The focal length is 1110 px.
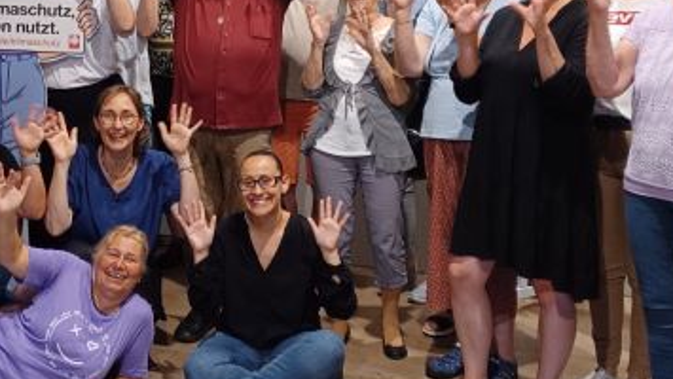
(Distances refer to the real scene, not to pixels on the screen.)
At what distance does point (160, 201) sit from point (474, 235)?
1177 millimetres

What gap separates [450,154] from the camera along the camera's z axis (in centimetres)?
386

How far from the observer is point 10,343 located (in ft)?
10.3

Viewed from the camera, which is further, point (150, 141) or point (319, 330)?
point (150, 141)

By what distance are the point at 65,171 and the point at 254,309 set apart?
2.67 feet

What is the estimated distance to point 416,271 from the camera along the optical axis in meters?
4.99

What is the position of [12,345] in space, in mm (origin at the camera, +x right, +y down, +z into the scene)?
(-932, 450, 3129)

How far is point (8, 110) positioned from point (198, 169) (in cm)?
72

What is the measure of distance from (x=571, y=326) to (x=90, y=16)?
77.0 inches

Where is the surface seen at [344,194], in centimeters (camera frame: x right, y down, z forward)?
(3, 2, 400)

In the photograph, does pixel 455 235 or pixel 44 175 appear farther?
pixel 44 175

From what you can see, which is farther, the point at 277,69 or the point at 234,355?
the point at 277,69

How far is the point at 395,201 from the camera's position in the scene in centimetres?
396

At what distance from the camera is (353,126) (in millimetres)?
3938

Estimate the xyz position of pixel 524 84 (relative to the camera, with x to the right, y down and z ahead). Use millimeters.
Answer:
(517, -291, 3117)

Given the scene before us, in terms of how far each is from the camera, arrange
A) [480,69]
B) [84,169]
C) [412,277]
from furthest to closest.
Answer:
[412,277] → [84,169] → [480,69]

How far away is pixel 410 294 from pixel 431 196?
3.22ft

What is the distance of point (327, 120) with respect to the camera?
3.98 meters

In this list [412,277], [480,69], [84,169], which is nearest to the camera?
[480,69]

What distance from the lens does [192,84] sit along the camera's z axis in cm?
399

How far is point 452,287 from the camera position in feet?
11.0

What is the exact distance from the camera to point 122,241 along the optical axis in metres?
3.19

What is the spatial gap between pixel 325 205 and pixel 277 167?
0.19m
